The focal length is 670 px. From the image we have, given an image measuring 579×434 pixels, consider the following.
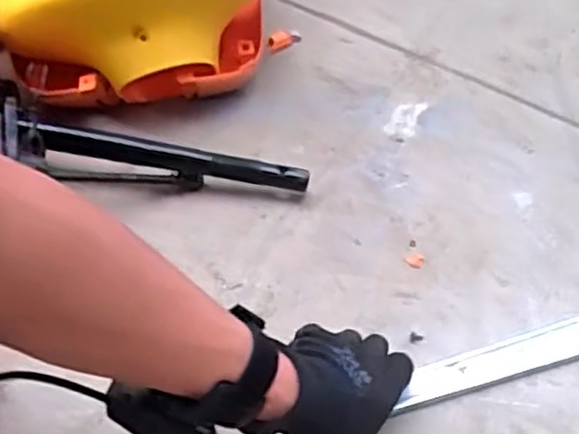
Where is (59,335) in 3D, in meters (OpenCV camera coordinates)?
(-0.105, 0.056, 0.327)

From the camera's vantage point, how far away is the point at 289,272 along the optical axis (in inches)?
25.12

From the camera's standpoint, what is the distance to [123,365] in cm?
34.9

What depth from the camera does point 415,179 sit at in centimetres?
71.2

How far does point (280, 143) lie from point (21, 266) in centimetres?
48.9

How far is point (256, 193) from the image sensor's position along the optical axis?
71.4 centimetres

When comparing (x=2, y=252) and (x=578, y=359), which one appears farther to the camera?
(x=578, y=359)

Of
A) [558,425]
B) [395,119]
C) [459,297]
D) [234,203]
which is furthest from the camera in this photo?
[395,119]

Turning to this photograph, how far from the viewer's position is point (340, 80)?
84.7 centimetres

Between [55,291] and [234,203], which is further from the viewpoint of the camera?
[234,203]

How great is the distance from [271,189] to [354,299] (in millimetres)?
163

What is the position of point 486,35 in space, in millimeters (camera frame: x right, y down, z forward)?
(265, -242, 894)

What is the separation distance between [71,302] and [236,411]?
0.125 m

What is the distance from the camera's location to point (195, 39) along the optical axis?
74.7 centimetres

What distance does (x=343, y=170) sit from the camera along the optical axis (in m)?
0.734

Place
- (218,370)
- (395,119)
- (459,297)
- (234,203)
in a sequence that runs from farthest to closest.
(395,119), (234,203), (459,297), (218,370)

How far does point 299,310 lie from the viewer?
0.611 meters

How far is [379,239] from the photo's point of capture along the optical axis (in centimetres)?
65.6

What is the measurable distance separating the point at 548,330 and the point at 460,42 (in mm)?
462

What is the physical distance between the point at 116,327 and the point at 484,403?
0.325m

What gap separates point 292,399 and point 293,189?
338mm

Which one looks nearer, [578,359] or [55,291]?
[55,291]

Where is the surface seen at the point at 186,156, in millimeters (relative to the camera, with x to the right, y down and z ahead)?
(-100, -58, 700)
